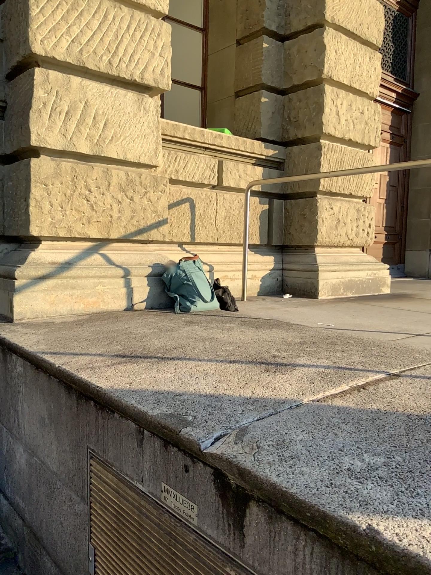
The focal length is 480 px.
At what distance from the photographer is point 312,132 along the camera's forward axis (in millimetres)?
4539

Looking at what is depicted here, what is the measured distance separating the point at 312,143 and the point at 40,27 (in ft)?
8.83

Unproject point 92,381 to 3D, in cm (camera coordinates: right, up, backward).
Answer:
(-40, -33, -156)

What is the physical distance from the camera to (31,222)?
9.05ft

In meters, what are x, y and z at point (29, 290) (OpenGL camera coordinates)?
(-1.07, -0.05, -2.76)

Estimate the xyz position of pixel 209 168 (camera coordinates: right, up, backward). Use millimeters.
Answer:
(-51, 982, -4160)

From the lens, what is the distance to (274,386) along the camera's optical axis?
1.48 m

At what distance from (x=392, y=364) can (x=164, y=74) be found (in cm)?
249

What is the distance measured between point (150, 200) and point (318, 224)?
1.83 meters

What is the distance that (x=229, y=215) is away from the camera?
4328mm

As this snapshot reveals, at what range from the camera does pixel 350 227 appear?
475 cm

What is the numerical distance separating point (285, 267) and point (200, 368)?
10.2 ft

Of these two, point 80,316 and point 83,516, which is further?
point 80,316

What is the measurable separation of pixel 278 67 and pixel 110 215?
2581 millimetres

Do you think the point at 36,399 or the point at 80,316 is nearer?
the point at 36,399

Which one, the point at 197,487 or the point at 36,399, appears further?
the point at 36,399

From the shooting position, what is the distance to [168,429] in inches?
48.6

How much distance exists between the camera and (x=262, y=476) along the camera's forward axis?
0.95 metres

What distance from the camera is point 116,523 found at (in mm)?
1729

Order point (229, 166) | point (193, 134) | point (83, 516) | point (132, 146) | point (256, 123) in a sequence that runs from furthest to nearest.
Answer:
1. point (256, 123)
2. point (229, 166)
3. point (193, 134)
4. point (132, 146)
5. point (83, 516)

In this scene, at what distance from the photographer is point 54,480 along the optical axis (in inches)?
86.2

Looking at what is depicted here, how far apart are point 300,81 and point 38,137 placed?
280 centimetres

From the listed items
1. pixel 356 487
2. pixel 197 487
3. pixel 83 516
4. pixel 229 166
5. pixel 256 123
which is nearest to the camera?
pixel 356 487
